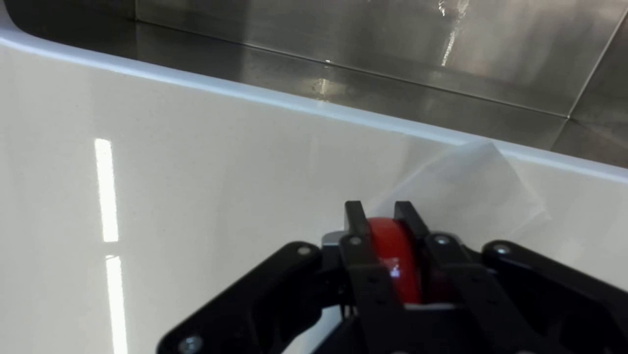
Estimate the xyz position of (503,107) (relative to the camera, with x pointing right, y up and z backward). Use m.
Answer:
(0.184, 0.070, -0.353)

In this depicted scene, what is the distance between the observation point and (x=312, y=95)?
13.98 inches

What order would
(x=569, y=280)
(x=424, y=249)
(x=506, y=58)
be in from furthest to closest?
(x=506, y=58), (x=424, y=249), (x=569, y=280)

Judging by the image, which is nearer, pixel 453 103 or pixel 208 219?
pixel 208 219

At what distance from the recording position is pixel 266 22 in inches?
12.91

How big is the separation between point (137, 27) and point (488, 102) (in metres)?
0.336

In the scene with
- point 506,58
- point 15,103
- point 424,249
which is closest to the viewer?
point 424,249

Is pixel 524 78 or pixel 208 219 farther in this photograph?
pixel 524 78

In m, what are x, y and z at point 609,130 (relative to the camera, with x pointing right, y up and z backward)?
(0.250, 0.041, -0.308)

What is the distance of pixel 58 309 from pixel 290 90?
261mm

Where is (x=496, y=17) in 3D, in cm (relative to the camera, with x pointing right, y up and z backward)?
(15.9, 14.2, -31.8)

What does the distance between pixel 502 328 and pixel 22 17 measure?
264mm

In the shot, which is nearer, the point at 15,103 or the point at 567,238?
the point at 15,103

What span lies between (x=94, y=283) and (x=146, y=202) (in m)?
0.085

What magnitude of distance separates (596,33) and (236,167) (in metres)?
0.336

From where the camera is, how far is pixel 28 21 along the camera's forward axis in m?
0.200

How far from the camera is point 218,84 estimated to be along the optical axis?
19.1 centimetres

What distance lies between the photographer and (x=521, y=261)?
0.113 metres

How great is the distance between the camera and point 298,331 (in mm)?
118

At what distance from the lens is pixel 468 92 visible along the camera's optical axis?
0.349m

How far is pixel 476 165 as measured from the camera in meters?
0.197

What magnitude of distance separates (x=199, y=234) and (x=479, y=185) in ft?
0.561

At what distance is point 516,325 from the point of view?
0.079 metres
